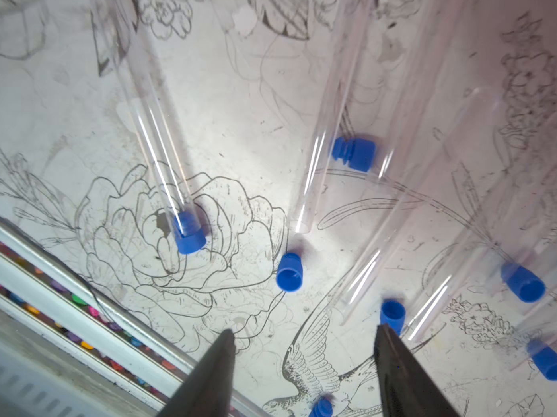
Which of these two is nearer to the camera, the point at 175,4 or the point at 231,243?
the point at 175,4

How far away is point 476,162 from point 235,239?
14.7cm

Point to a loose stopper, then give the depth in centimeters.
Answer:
(392, 313), 17.0 centimeters

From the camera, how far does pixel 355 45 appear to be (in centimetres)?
12.4

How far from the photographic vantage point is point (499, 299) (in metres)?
0.17

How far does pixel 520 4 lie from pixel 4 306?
13.79 inches

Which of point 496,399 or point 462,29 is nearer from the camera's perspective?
point 462,29

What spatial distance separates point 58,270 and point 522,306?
1.016ft

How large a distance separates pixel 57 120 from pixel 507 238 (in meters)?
0.27

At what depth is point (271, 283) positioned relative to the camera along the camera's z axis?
0.18m

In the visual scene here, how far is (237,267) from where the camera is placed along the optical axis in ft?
0.59

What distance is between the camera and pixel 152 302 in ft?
0.65

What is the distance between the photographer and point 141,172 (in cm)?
16.1

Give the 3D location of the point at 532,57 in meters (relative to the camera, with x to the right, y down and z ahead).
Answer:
(0.126, -0.070, 0.116)

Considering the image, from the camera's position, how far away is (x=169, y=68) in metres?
0.14

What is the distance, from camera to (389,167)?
144mm

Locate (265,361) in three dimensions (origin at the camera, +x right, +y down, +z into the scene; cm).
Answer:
(-0.9, 10.7, 21.0)

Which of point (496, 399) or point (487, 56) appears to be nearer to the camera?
point (487, 56)
